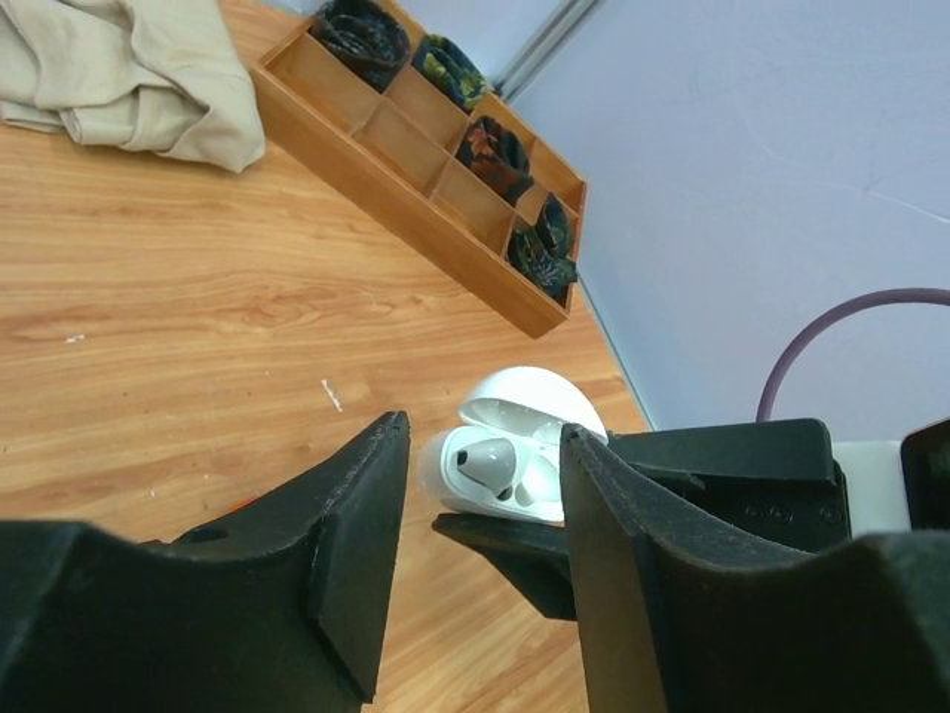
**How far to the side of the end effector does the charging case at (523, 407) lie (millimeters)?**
The side offset from the fingertips to the charging case at (523, 407) works out to 11 mm to the right.

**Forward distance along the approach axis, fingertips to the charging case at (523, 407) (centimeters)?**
Along the tool axis, the charging case at (523, 407) sits beyond the tool tip by 0.9 cm.

